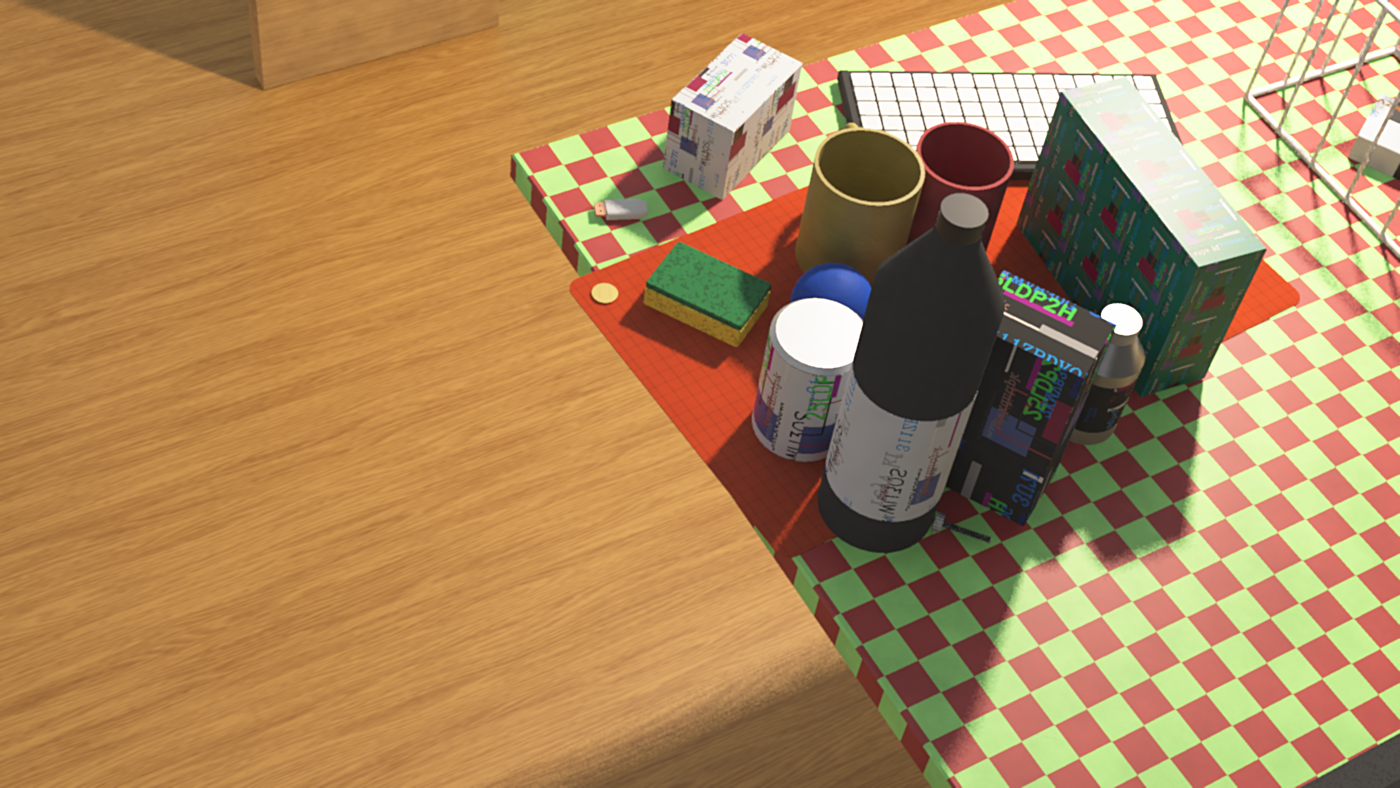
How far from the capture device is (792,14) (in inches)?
126.93

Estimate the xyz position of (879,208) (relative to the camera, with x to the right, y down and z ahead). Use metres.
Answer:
(0.140, -0.145, 1.481)

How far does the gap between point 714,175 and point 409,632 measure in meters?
0.985

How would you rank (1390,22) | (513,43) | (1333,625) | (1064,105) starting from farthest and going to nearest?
(513,43) > (1390,22) > (1064,105) > (1333,625)

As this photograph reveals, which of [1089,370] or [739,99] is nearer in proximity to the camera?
[1089,370]

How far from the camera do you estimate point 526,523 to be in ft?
8.188

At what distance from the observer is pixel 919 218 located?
5.101ft

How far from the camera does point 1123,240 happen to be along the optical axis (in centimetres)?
148.5

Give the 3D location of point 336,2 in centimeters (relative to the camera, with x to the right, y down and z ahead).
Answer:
(-55.6, -59.9, 290.8)

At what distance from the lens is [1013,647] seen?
1356mm

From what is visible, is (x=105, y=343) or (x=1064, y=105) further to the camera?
(x=105, y=343)

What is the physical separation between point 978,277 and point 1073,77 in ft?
1.976

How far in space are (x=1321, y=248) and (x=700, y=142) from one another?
552 mm

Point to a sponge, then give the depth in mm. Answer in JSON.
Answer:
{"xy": [707, 293], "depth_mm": 1504}

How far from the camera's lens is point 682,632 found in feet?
7.922

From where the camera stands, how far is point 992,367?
1.329 meters

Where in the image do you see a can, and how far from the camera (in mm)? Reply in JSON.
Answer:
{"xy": [804, 378], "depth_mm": 1363}

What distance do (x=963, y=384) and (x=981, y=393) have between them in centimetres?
10.0

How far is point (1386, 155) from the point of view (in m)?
1.713
